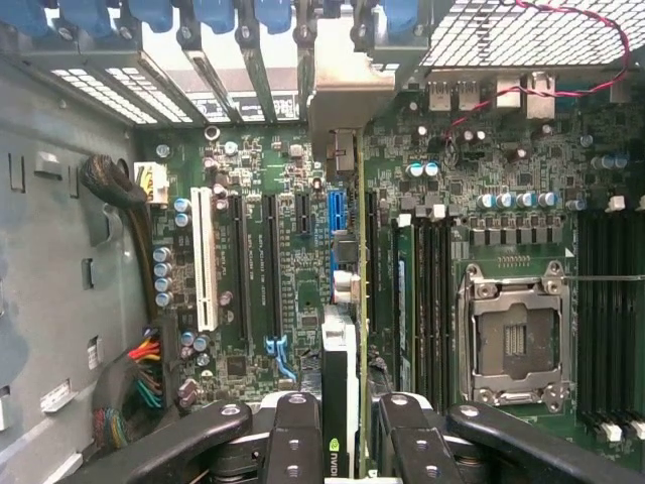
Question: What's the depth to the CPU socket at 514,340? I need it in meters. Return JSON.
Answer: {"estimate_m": 0.259}

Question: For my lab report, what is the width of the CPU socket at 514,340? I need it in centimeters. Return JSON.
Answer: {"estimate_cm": 7.7}

